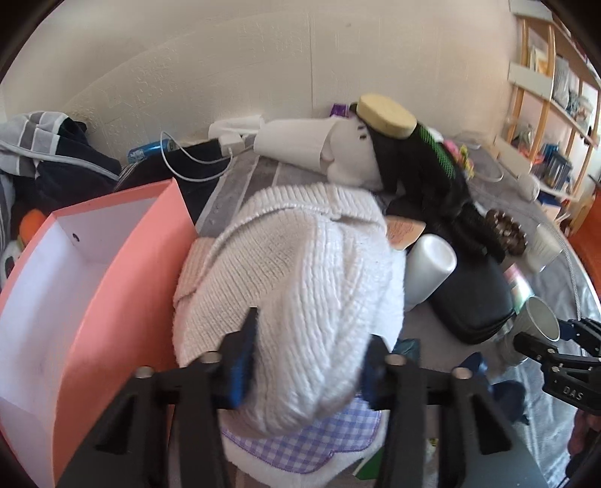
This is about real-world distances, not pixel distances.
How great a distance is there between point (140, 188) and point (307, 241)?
200 millimetres

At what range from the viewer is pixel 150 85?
43.1 cm

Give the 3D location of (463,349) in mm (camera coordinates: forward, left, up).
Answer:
(184, -171, -100)

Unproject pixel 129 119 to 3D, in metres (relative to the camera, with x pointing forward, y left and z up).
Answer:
(0.496, 0.549, 0.429)

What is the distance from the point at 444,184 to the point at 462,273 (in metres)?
0.126

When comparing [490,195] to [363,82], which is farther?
[363,82]

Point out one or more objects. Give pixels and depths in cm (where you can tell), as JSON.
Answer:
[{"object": "lilac-check cloth", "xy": [300, 436], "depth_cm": 9.9}, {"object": "pink container", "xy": [124, 263], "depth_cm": 12.7}, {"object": "white knit garment", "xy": [289, 270]}]

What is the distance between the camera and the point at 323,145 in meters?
0.359

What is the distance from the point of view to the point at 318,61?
1.452 feet

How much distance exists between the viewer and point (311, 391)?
79 millimetres

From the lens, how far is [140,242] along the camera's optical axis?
0.474 feet

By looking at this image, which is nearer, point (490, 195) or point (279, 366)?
point (279, 366)

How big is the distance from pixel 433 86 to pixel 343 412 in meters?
0.759

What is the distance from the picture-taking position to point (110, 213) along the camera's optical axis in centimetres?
20.4

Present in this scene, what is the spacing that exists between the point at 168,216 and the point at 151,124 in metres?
0.615

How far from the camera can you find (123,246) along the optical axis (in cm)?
12.7

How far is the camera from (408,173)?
28.1 cm

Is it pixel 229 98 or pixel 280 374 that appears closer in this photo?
pixel 280 374
